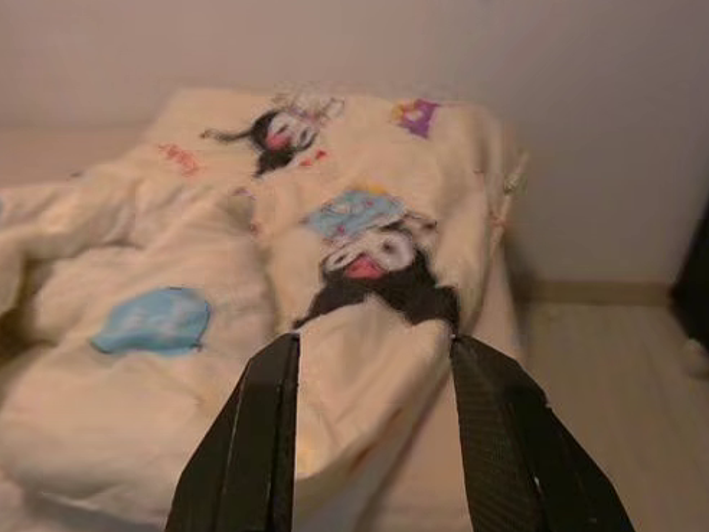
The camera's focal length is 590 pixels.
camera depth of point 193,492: 72 mm
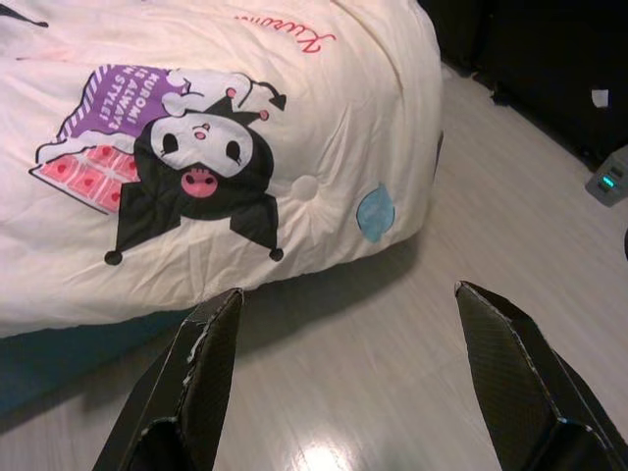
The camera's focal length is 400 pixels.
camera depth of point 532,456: 76 mm
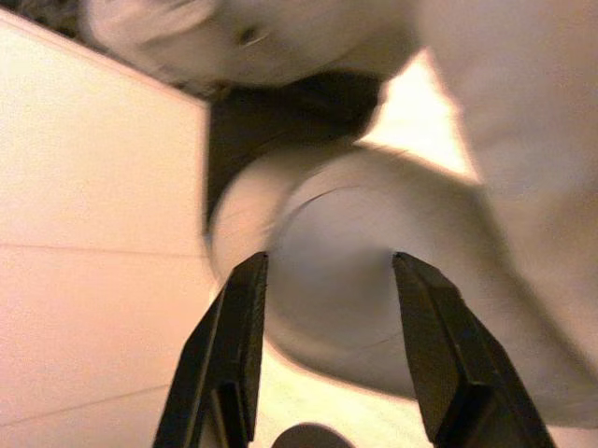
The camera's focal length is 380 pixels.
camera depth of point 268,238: 116 mm
